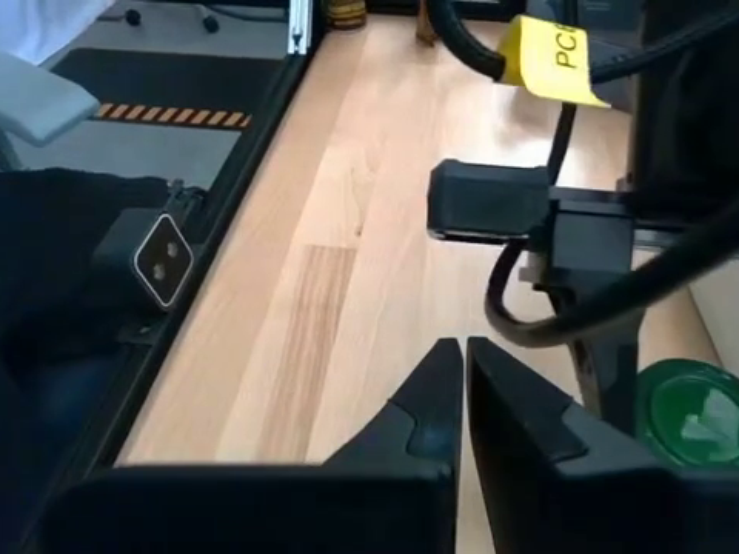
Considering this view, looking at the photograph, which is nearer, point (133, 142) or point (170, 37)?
point (133, 142)

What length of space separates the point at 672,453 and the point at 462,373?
100mm

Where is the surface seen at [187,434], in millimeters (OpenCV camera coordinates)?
(-96, 84, 273)

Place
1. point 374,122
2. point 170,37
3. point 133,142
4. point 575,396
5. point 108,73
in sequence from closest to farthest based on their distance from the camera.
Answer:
point 575,396
point 374,122
point 133,142
point 108,73
point 170,37

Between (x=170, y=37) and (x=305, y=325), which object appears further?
(x=170, y=37)

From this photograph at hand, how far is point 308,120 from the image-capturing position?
45.1cm

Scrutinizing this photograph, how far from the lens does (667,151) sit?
0.130m

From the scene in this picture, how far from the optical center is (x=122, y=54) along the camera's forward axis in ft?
7.712

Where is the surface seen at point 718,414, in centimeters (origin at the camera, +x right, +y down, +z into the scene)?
(10.8, 4.3, 14.5)

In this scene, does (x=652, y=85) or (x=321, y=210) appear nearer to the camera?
(x=652, y=85)

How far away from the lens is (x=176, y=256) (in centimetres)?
31.5

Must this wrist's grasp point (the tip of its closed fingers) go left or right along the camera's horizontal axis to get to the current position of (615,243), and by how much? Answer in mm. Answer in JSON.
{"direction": "right", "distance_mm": 47}

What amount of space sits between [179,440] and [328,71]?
0.379 metres

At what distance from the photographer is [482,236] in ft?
0.441

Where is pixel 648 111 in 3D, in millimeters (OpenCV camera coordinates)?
(80, -47, 135)

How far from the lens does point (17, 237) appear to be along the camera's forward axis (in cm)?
61.9

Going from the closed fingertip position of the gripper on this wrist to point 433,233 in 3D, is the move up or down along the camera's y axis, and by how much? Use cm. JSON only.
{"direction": "up", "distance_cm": 3.0}

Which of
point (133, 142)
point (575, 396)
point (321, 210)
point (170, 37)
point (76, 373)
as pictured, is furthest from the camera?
point (170, 37)

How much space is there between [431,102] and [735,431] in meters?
0.386

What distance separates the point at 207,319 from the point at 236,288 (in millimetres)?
27

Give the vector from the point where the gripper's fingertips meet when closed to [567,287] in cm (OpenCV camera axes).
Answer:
(3.4, -1.5, 2.2)

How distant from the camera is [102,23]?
101.43 inches

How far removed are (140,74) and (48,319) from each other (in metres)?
2.222

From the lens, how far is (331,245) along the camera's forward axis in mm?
353

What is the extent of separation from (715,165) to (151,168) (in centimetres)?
188.7

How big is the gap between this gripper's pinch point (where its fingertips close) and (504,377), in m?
0.027

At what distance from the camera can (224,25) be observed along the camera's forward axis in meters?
2.497
